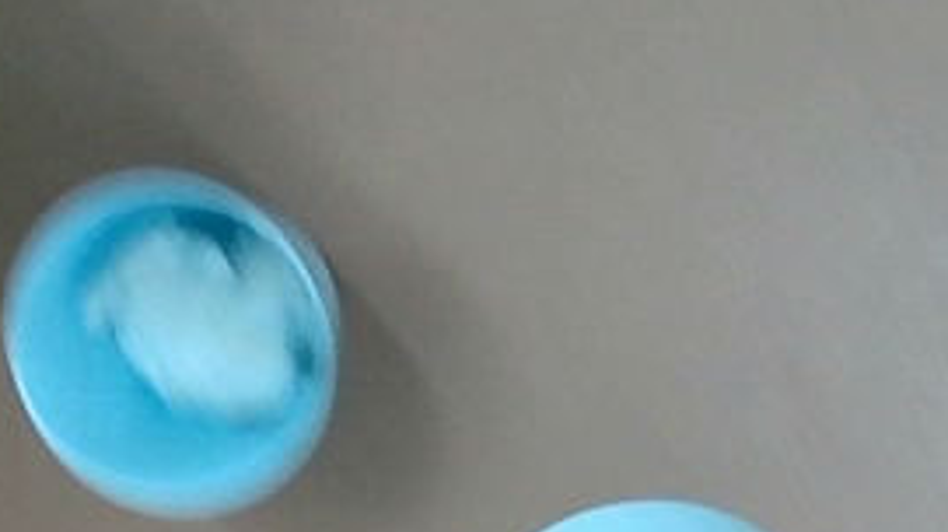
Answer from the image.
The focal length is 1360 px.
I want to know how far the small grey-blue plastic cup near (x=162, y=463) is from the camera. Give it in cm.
Somewhere near 35 cm.
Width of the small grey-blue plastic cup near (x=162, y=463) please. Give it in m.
It's about 0.09 m across.
